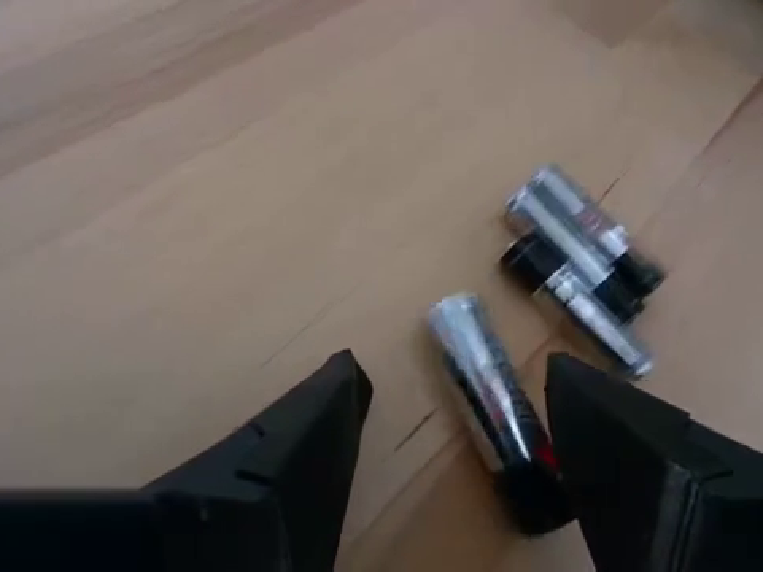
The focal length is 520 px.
- Find the true width of the black Duracell battery at (509, 434). (Unit: inches)
= 0.5
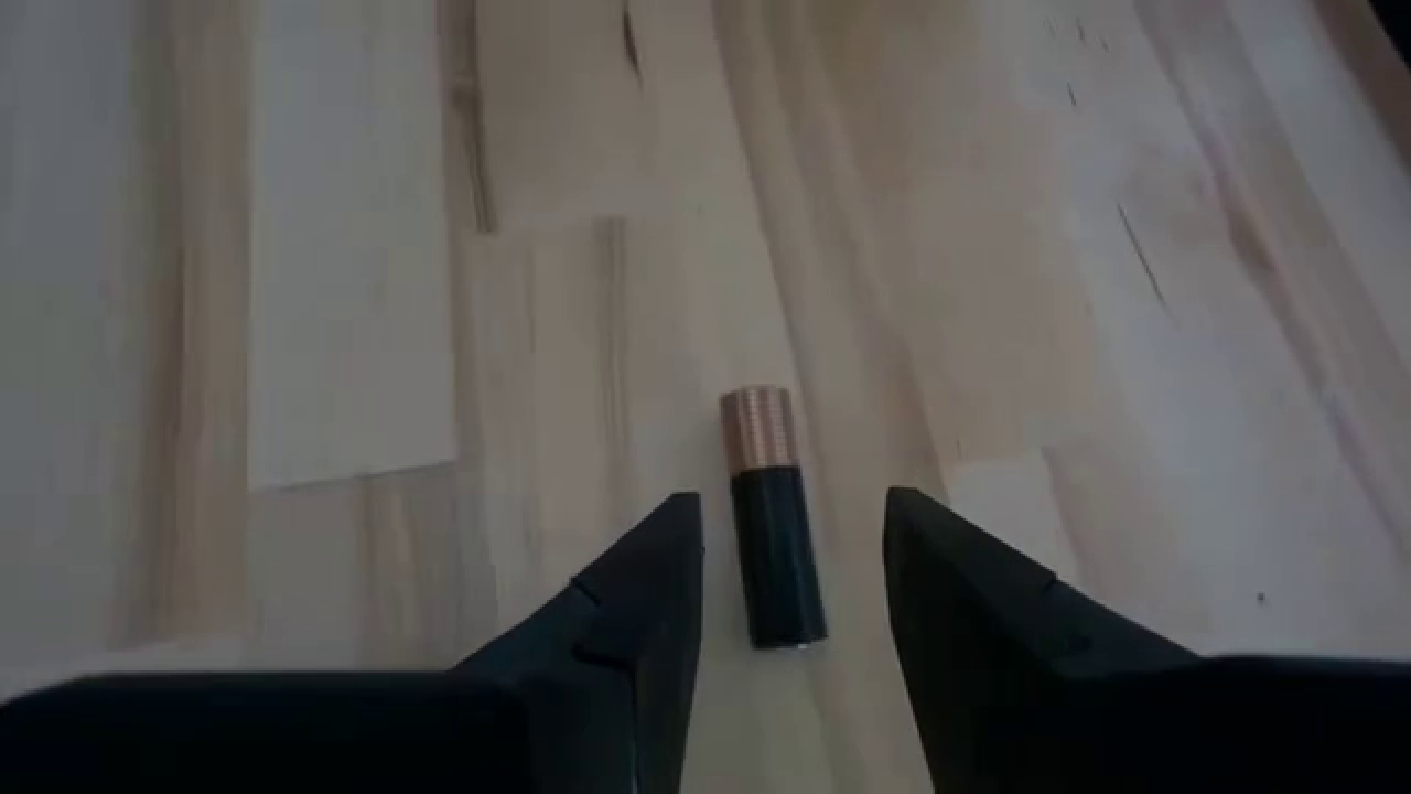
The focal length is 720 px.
- Find the true width of the Duracell battery at (761, 444). (Unit: inches)
= 0.5
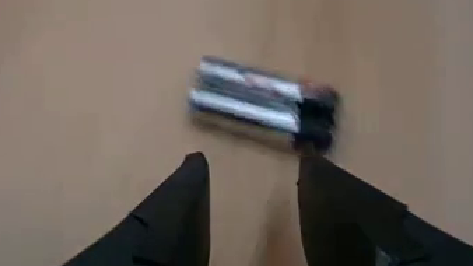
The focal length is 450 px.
- Find the true width of the battery at (270, 107). (Unit: inches)
= 0.8
